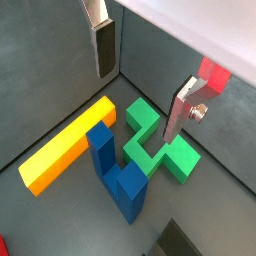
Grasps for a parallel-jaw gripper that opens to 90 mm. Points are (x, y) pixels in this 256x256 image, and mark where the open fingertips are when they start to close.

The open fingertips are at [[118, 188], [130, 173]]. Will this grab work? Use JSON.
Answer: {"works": false, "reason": "too_narrow"}

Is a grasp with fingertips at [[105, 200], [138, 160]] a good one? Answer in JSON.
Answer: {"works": true}

